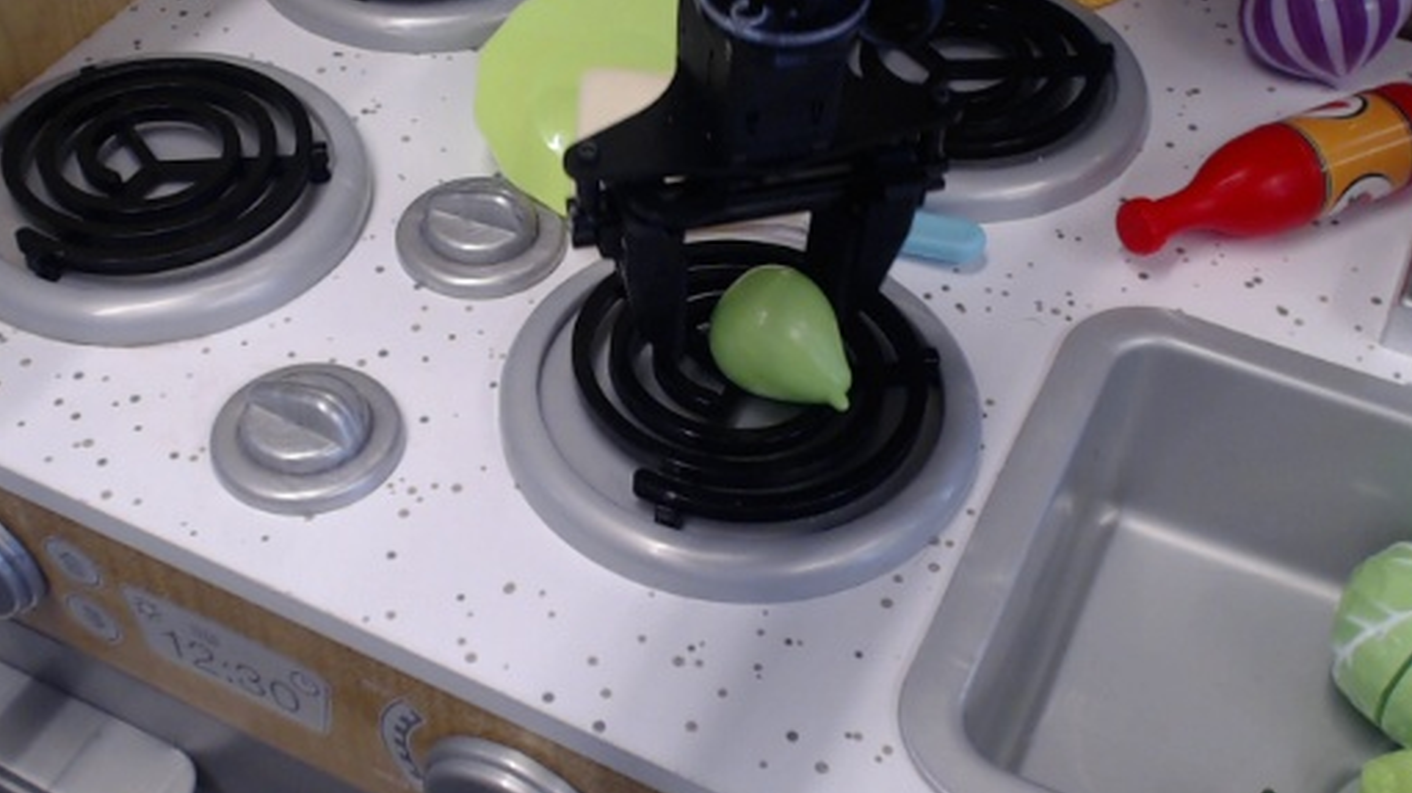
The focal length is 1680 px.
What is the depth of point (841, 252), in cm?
46.2
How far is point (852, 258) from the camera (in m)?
0.453
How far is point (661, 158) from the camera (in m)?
0.409
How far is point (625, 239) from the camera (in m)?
0.417
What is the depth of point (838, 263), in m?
0.466
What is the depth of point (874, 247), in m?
0.441
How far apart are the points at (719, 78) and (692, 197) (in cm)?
3.7
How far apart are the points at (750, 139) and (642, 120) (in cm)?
3.0
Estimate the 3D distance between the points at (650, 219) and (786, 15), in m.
0.066
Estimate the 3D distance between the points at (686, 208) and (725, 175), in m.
0.014
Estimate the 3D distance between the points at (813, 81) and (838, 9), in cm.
2.3
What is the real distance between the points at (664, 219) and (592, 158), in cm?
2.6
